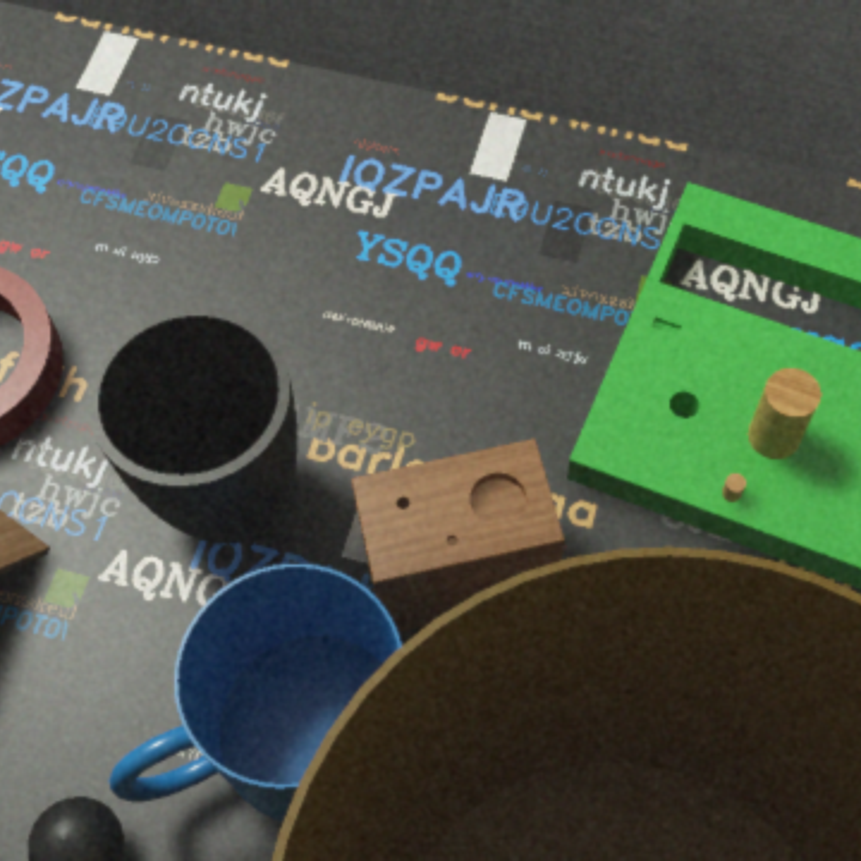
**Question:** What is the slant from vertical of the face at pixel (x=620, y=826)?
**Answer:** Roughly 90°.

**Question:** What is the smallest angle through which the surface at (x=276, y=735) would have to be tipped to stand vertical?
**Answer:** Roughly 90°.

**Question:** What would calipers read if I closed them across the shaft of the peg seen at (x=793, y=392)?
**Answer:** Roughly 1 in.

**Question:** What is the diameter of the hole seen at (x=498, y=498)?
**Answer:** Roughly 1 in.

